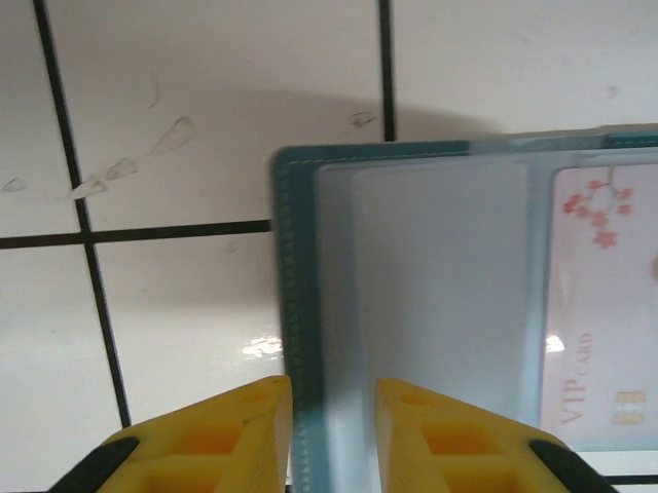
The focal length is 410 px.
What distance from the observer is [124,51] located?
0.12 m

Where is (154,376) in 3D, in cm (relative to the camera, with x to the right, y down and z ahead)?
(-6.1, 4.5, 14.3)

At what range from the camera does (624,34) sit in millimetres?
112

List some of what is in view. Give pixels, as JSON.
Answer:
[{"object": "pale credit card", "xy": [607, 309]}]

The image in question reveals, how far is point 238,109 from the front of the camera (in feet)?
0.40

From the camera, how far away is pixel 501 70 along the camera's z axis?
0.380 ft

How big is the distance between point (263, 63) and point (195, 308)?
0.266 feet

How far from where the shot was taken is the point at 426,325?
0.11 m

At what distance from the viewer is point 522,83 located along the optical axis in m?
0.12

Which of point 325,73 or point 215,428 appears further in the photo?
point 325,73

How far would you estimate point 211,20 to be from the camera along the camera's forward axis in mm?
117

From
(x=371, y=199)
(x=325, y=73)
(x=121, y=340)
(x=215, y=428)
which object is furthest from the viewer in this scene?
(x=121, y=340)

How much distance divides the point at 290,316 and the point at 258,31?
8.2cm

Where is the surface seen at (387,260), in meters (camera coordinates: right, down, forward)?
(0.015, 0.003, 0.102)

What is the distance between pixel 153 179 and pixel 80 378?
0.08 m

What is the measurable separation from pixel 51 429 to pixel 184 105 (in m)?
0.13

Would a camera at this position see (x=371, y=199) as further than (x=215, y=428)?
Yes

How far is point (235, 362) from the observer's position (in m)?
0.14
